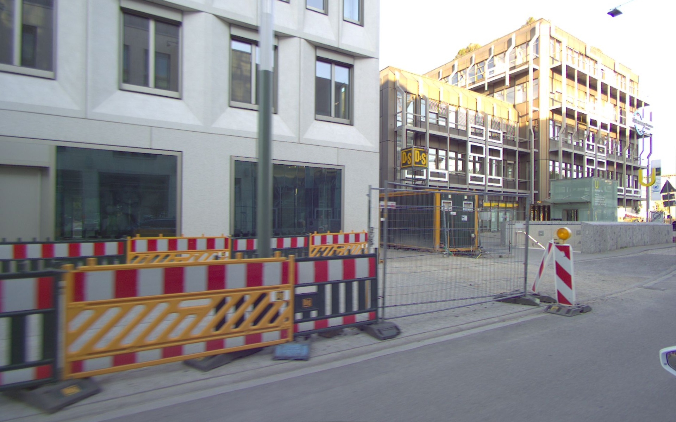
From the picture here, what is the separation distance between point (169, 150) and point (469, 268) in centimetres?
887

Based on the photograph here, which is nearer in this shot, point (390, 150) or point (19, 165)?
point (19, 165)

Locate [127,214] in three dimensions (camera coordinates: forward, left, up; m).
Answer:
(8.11, 4.98, -0.02)

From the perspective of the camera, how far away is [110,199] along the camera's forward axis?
7.92 meters

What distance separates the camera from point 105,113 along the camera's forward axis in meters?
7.90

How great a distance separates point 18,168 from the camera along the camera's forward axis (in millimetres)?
7379

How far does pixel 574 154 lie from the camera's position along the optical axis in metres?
38.0

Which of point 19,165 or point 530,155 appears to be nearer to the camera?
point 19,165

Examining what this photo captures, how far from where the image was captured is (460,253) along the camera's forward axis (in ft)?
51.5

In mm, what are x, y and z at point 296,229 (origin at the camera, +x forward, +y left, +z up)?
(9334, 1172, -405)

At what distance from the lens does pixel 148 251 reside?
7.51m

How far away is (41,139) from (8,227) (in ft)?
6.29

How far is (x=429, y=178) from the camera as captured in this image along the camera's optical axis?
29374mm

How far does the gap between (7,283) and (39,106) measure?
3579 millimetres

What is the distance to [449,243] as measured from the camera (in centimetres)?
1523

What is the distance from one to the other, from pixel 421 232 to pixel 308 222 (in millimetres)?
7532

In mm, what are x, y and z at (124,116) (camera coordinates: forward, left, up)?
(8064, 5036, 2166)

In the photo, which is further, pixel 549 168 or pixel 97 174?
pixel 549 168

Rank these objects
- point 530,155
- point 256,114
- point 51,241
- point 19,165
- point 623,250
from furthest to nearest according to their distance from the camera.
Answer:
1. point 530,155
2. point 623,250
3. point 19,165
4. point 51,241
5. point 256,114

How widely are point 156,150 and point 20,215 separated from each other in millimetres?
2973

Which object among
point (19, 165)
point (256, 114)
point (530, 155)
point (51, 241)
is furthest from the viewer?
point (530, 155)

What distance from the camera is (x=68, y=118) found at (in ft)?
24.9

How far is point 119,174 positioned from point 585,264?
14.2m
